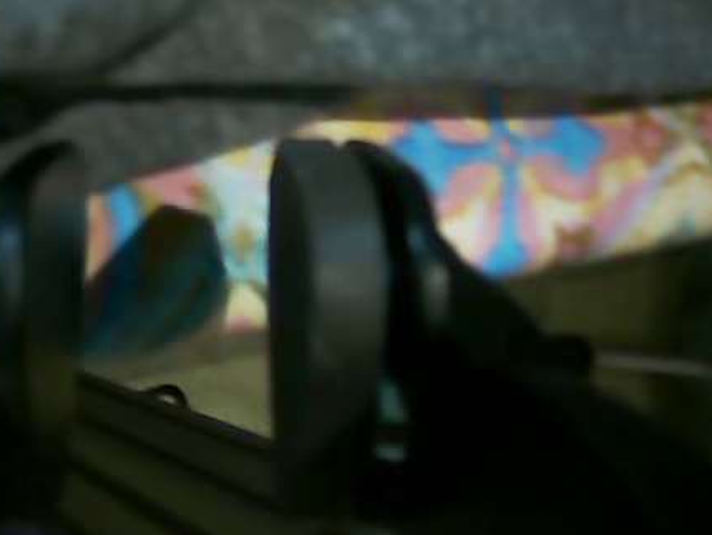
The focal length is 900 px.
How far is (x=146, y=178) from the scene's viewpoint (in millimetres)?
140

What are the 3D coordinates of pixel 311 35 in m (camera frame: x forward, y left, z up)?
(0.151, 0.008, 0.039)

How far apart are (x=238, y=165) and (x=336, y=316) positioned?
0.223 feet

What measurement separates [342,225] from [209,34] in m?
0.062

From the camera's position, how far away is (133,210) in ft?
0.455

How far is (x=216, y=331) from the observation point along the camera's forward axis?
0.155 meters

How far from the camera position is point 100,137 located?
0.134 metres

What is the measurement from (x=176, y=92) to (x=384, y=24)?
40mm

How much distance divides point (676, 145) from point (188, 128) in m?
0.131

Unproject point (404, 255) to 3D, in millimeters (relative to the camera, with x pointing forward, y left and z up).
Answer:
(92, -4, 1)

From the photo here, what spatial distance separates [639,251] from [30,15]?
161 mm

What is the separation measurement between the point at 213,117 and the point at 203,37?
0.044 ft

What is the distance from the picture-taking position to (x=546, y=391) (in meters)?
0.079

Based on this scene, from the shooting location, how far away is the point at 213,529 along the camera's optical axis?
290mm

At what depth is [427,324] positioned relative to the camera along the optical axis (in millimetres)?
89

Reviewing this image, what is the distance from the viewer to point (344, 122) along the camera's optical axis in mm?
164

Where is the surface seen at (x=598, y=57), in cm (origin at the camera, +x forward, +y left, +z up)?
(18.8, -4.6, 4.1)

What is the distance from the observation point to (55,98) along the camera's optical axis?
12.9 cm
